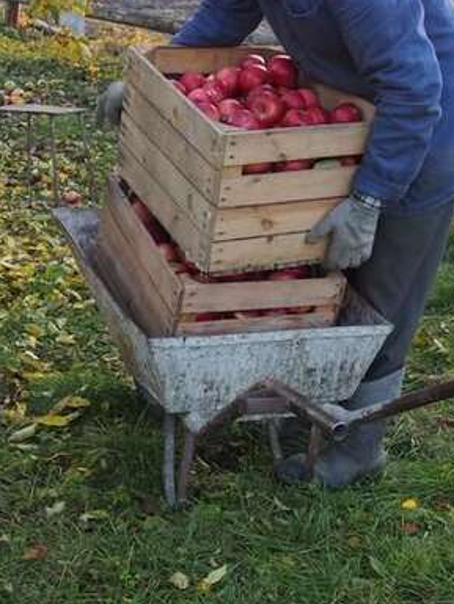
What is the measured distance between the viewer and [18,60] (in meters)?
9.92

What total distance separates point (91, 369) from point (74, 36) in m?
1.87

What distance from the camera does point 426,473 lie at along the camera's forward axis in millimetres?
4100

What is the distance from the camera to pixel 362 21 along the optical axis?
10.2 ft

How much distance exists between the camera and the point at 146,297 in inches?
145

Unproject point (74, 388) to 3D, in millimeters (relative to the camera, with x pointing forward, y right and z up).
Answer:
(4609, -697, -397)

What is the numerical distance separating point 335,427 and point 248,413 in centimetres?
67

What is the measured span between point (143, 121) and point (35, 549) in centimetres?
162

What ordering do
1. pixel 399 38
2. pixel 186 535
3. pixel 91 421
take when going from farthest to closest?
pixel 91 421 > pixel 186 535 > pixel 399 38

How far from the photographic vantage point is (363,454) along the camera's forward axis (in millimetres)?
3972

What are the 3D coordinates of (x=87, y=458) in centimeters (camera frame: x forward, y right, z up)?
(409, -57, -64)

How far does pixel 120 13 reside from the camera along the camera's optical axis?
402 inches

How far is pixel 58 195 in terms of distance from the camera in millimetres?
7127

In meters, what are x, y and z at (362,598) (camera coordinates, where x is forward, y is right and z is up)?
(3.40, 0.46, -1.02)

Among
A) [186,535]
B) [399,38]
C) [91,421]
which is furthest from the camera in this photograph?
[91,421]

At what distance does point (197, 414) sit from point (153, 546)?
20.4 inches

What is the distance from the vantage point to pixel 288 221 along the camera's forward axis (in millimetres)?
3341

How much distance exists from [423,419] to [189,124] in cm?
191

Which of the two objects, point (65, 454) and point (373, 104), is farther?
point (65, 454)

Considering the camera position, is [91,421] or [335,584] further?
[91,421]

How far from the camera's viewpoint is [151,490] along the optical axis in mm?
3945

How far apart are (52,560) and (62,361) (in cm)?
155

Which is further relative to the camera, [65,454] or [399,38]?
[65,454]
